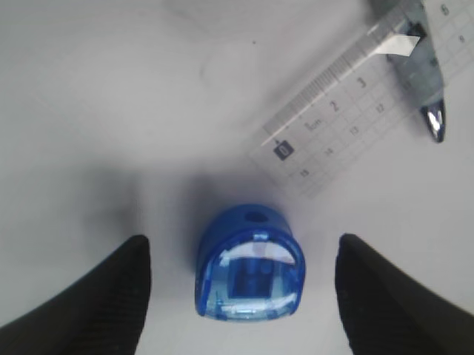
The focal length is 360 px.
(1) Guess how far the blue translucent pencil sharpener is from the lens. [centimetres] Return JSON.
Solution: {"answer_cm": 11.8}
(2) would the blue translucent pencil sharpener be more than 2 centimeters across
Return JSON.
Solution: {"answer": true}
